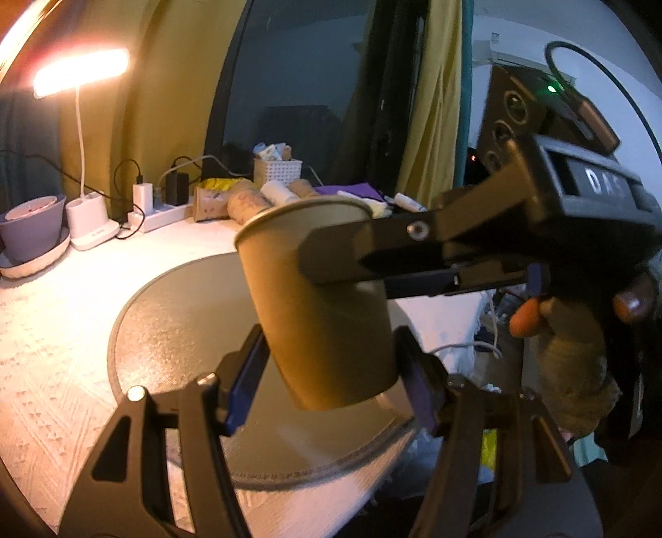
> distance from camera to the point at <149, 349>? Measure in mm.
Depth: 171 mm.
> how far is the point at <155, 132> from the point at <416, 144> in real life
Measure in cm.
It's about 105.8 cm.
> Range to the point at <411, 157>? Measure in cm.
Estimated at 106.8 cm.
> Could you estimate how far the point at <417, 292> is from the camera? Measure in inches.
Somewhere near 5.7 in.
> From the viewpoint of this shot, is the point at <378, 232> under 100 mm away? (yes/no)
yes
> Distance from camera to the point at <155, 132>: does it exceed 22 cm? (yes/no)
yes
